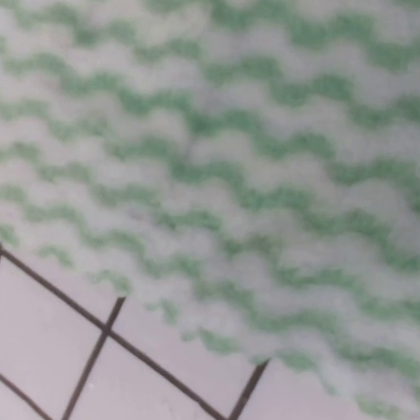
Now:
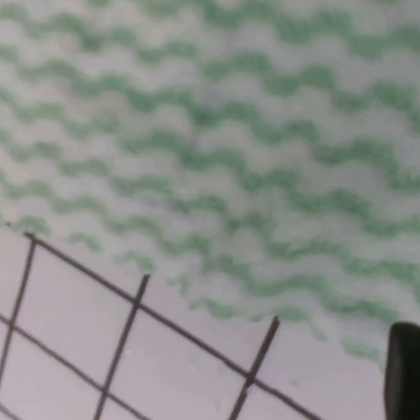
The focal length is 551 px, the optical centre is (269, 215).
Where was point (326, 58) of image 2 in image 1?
[343, 65]
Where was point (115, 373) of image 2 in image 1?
[75, 410]
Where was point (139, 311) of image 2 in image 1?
[109, 339]
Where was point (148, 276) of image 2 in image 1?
[122, 299]
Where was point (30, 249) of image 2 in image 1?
out of view
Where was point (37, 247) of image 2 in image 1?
[2, 259]
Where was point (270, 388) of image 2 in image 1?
out of view
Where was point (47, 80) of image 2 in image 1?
[34, 75]
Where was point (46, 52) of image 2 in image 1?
[35, 45]
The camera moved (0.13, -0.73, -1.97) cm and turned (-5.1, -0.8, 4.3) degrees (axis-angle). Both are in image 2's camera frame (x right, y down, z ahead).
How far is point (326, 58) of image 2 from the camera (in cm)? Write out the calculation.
In image 1: (343, 65)
Lens distortion: small
Corrected for the turn = (343, 65) rotated by (5.1, 0.8, -4.3) degrees = (339, 5)
Parallax in y = 5 - 58 = -53 px
Pixels from centre = 5 - 215 = -210 px
Depth = (focal length * move down - pixels from centre * move ahead) / parallax = (551 * (-0.73) - (-210) * (-1.97)) / (-53) = (-402.23 - 413.7) / (-53) = -815.93 / (-53) = 15.4 cm
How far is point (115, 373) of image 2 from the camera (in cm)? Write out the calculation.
In image 1: (75, 410)
Lens distortion: small
Corrected for the turn = (75, 410) rotated by (5.1, 0.8, -4.3) degrees = (102, 369)
Parallax in x = 102 - 115 = -13 px
Pixels from centre = 102 - 269 = -167 px
Depth = (focal length * move right - pixels from centre * move ahead) / parallax = (551 * 0.13 - (-167) * (-1.97)) / (-13) = (71.63 - 328.99) / (-13) = -257.36 / (-13) = 19.8 cm
